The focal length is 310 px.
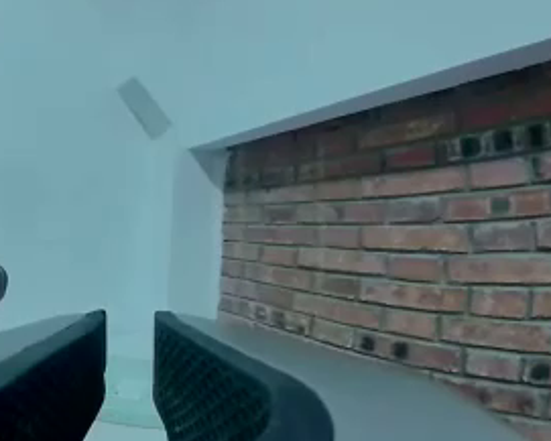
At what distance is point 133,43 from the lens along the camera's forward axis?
0.906 m

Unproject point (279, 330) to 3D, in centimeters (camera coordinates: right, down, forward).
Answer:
(2.2, 31.2, 92.1)

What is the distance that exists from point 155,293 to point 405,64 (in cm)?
92.6

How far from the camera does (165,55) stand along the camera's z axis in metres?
0.930

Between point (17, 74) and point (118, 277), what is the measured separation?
2.532 feet

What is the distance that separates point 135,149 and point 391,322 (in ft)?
3.018

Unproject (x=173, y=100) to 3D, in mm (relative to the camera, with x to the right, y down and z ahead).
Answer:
(-320, -404, 949)

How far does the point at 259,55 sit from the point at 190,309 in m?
0.818

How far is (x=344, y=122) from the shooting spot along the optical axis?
2.733 feet

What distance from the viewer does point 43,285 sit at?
74.4 cm

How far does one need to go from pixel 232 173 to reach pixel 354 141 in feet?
1.431

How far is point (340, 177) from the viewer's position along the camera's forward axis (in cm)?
84.2

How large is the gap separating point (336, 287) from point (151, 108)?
78.0cm

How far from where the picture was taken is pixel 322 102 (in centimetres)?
70.1

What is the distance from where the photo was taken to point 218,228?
1.094 m

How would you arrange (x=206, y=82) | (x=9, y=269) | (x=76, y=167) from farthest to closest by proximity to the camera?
(x=206, y=82) > (x=76, y=167) > (x=9, y=269)

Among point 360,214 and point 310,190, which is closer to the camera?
point 360,214

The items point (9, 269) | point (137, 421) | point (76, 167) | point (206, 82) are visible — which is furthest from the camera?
point (206, 82)

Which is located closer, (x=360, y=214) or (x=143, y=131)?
(x=360, y=214)

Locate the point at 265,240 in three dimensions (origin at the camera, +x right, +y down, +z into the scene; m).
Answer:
(-0.029, 0.062, 0.978)

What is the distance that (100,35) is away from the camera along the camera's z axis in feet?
2.829

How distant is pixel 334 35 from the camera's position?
0.671 m

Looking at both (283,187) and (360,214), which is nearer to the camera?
(360,214)
